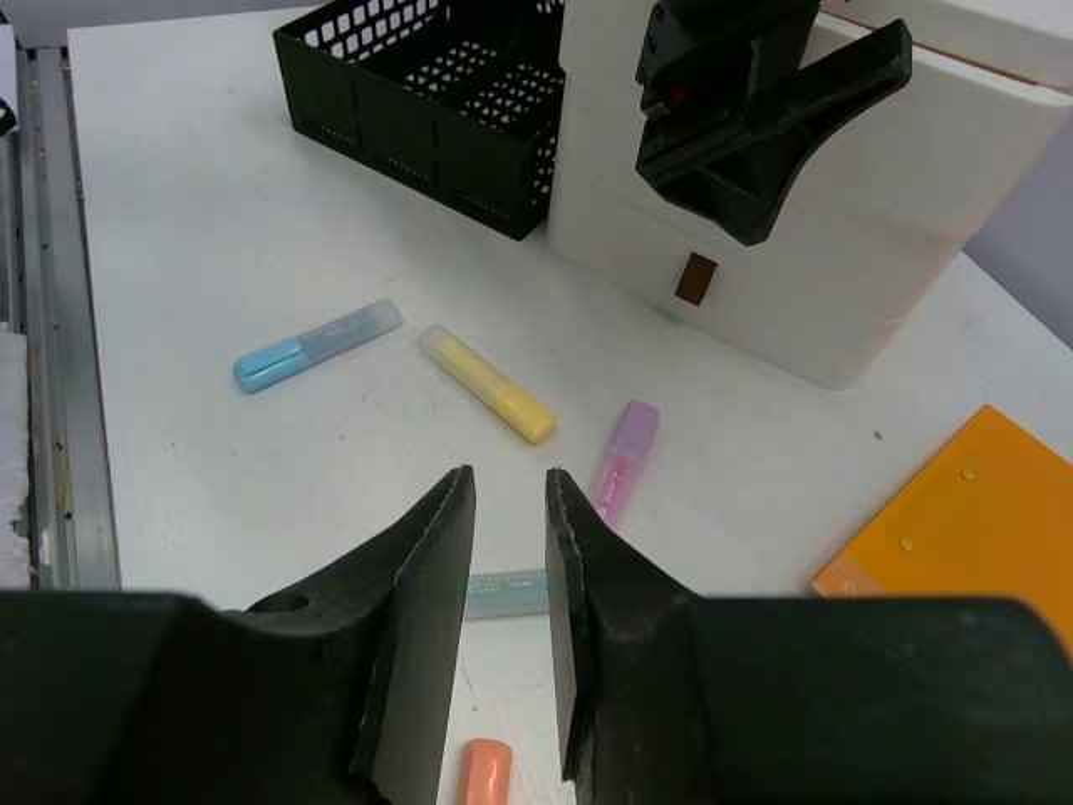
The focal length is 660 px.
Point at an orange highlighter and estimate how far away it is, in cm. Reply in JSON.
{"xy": [487, 762], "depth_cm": 30.7}
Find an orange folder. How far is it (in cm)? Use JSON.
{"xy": [981, 520], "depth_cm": 41.1}
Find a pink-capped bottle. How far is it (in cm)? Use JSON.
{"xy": [639, 423], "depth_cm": 42.8}
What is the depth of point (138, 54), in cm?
65.2
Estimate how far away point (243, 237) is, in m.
0.515
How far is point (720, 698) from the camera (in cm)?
3.4
